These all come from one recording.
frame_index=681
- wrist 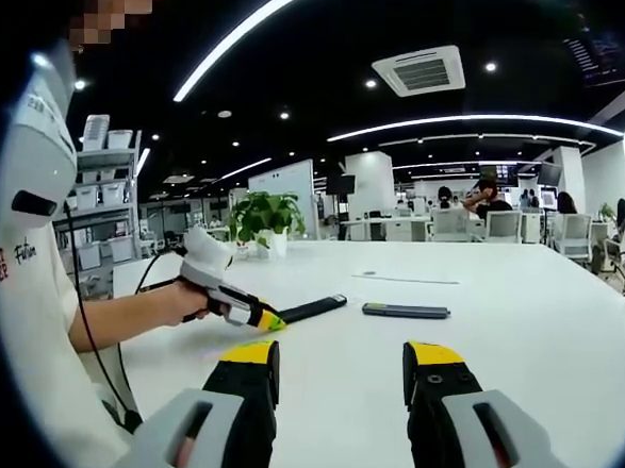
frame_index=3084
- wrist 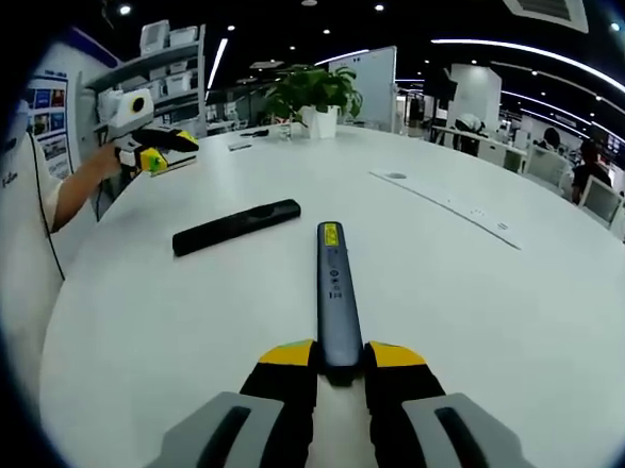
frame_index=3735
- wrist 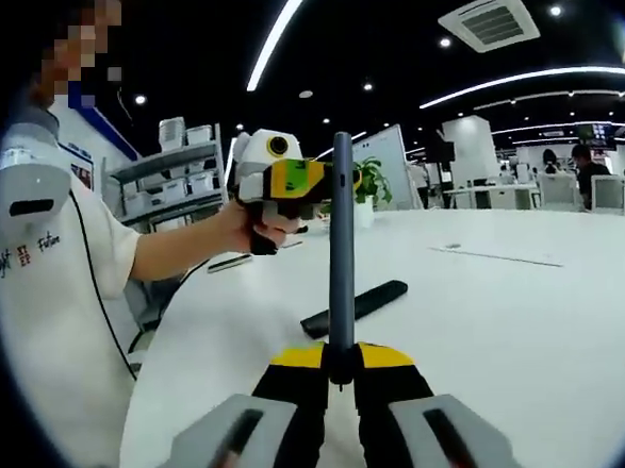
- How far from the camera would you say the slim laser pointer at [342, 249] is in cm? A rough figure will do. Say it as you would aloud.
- Twelve centimetres.
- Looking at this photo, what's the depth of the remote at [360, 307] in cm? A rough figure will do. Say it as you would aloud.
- Twenty-five centimetres.
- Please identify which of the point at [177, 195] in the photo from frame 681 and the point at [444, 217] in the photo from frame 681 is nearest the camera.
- The point at [444, 217] in the photo from frame 681.
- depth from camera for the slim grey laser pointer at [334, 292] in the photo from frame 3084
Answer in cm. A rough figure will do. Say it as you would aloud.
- Fourteen centimetres.
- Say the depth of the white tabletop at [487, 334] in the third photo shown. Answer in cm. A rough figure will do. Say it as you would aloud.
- Fifteen centimetres.
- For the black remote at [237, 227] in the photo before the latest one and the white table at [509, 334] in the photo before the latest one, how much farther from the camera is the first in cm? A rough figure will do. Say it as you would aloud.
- Twelve centimetres.
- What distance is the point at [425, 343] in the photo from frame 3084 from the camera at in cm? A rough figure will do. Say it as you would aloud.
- Twelve centimetres.
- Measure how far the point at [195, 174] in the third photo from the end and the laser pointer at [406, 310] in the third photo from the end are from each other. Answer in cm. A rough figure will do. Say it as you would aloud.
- Six hundred twenty centimetres.
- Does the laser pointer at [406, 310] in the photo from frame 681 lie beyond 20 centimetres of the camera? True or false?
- True.
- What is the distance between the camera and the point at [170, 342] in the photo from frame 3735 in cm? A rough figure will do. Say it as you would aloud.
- Twenty-five centimetres.
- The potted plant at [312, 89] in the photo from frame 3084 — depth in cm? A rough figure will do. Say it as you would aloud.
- Sixty-two centimetres.
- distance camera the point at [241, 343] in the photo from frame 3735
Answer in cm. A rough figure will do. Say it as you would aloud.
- Twenty-four centimetres.
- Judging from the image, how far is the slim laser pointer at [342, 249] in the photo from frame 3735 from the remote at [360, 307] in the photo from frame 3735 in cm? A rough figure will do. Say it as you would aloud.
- Fifteen centimetres.
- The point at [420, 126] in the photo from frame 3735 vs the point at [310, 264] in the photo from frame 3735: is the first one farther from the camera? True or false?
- True.
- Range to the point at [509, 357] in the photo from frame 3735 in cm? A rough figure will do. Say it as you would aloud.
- Eleven centimetres.
